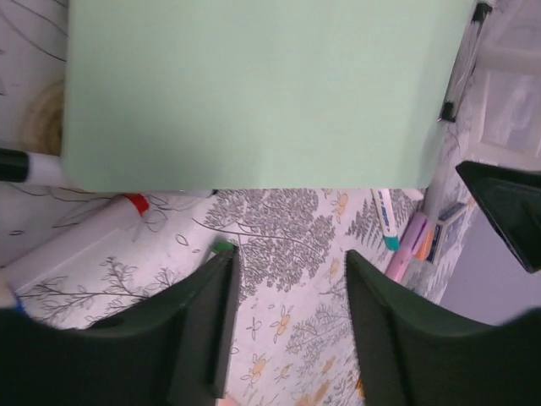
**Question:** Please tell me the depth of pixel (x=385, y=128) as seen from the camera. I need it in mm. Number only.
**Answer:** 246

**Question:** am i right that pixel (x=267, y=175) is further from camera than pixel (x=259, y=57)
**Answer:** yes

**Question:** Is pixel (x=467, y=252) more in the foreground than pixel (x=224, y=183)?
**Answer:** no

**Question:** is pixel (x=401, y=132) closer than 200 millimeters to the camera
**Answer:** no

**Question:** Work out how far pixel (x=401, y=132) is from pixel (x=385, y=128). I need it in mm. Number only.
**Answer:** 25

